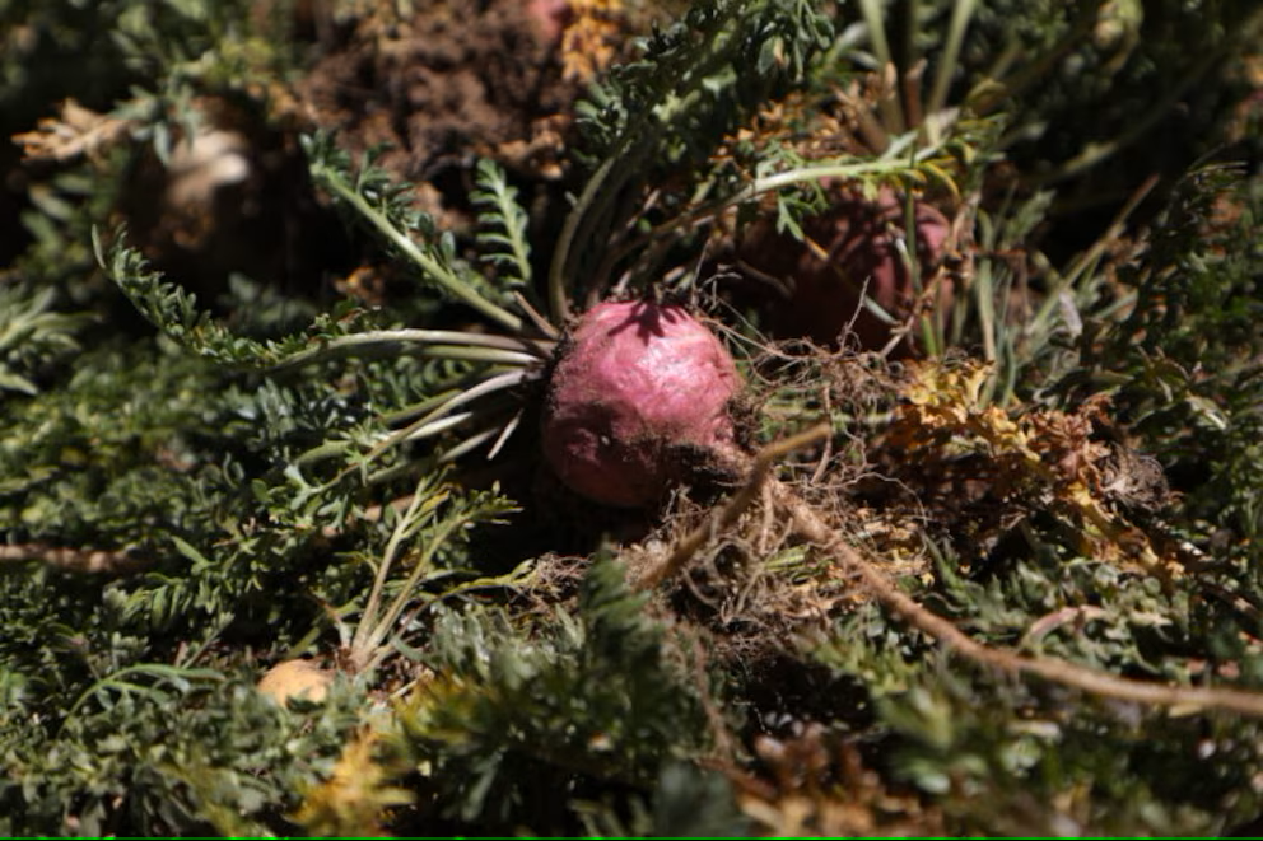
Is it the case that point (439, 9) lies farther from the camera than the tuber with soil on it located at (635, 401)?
yes

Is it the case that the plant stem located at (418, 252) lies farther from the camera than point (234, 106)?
no

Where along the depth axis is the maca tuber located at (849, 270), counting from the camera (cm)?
It's about 47 cm away.

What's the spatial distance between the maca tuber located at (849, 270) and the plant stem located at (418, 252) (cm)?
The distance is about 12 cm.

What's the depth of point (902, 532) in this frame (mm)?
I'd say 423 mm.

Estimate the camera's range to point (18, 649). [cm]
It's 44 cm away.

